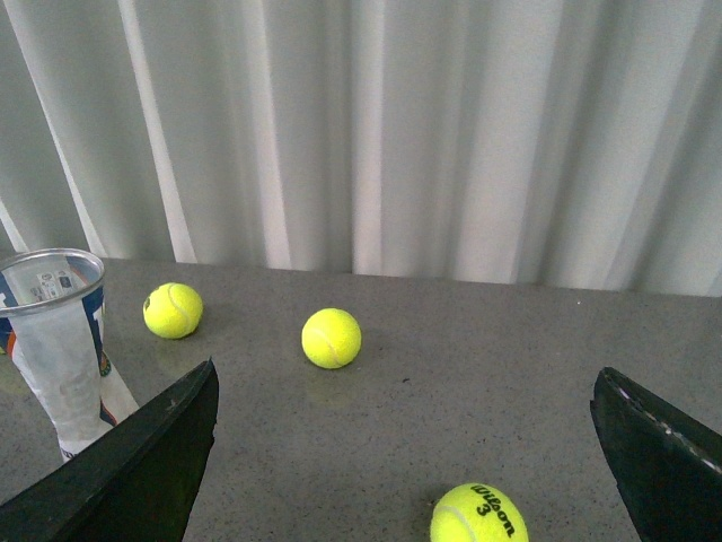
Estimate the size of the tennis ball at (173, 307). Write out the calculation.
Physical size ≈ 6.8 cm
Endpoints: (173, 282), (173, 338)
Size in pixels = 338 − 282 = 56 px
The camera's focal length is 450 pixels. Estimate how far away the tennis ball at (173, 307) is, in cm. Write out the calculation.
Depth = focal length × physical size / size in pixels = 450 × 6.8 / 56 = 54.6 cm
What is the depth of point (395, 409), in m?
0.472
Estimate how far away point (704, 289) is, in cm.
67.4
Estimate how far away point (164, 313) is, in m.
0.536
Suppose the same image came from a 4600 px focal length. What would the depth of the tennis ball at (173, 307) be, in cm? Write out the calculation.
Depth = focal length × physical size / size in pixels = 4600 × 6.8 / 56 = 558.6 cm
